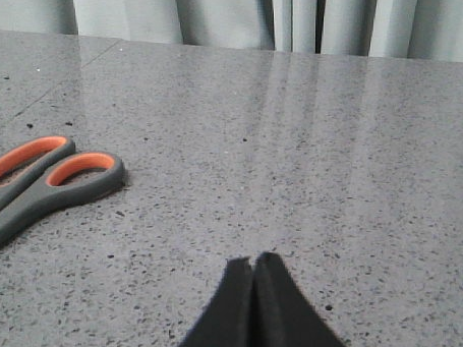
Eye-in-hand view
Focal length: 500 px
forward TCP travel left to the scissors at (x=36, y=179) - 6.8in
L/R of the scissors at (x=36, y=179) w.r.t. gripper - left
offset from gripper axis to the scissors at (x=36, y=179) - left 5.0in / down 1.7in
